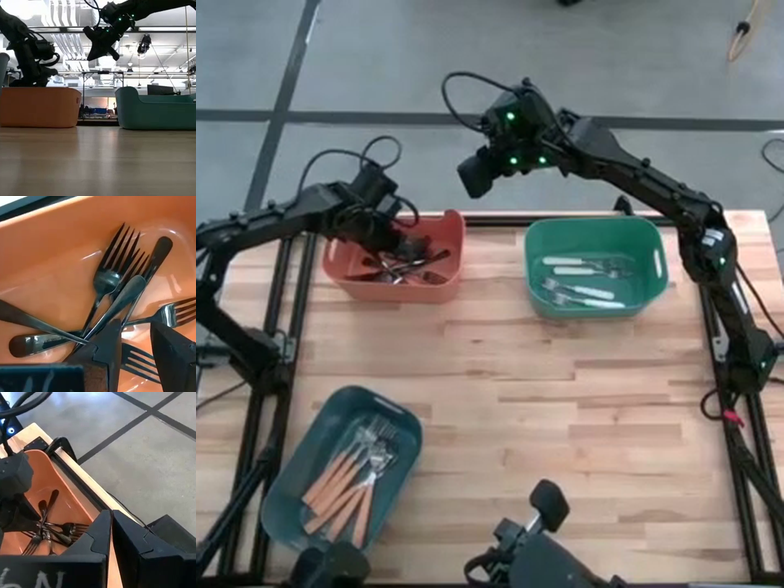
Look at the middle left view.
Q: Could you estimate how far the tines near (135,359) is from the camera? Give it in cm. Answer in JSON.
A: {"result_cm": 17.3}
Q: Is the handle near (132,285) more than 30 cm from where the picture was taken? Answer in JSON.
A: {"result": false}
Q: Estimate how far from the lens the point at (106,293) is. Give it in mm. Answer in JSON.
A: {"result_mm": 177}
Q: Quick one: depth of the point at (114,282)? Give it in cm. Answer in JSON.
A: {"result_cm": 17.7}
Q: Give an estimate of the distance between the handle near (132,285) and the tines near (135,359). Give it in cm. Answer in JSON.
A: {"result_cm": 7.3}
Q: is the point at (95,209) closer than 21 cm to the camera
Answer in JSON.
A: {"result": true}
